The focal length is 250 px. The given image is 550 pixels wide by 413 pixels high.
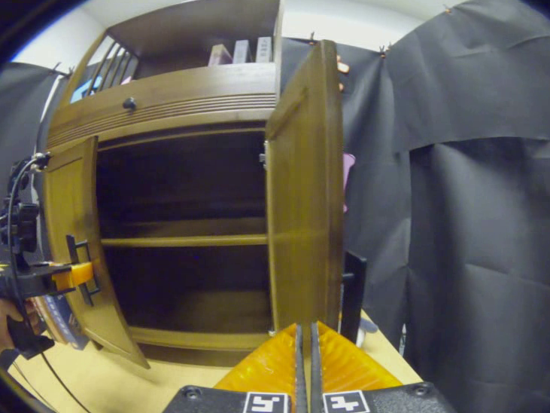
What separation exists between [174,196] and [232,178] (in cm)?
14.8

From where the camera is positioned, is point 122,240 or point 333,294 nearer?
point 333,294

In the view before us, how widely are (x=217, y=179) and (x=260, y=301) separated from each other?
0.347 metres

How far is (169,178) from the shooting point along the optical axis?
540 millimetres

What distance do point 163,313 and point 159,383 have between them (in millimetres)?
199

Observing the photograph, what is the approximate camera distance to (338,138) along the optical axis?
0.102 metres

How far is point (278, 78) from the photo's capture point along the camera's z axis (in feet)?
1.062

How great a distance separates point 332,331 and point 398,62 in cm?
109.8

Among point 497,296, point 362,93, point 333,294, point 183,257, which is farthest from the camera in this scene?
point 362,93

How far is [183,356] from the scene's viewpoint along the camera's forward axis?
403 mm

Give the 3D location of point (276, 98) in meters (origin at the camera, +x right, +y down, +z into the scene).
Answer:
(-0.002, -0.180, 0.322)

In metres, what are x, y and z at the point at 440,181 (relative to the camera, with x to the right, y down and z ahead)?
(0.455, -0.094, 0.556)

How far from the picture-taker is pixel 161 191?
0.540 m

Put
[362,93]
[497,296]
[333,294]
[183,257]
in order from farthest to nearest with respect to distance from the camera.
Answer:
[362,93], [183,257], [497,296], [333,294]

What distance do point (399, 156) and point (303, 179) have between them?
2.890 ft

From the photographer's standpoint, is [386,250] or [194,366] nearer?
[194,366]

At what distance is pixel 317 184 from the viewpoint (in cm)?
11.9

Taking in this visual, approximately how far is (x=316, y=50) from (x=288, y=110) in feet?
0.242

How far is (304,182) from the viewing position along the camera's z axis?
0.473 feet

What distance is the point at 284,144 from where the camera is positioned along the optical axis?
7.96 inches

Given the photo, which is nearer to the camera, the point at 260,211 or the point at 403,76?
the point at 260,211

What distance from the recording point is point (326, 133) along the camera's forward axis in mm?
103

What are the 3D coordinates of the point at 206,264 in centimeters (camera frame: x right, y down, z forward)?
(-18.4, 17.0, 60.3)
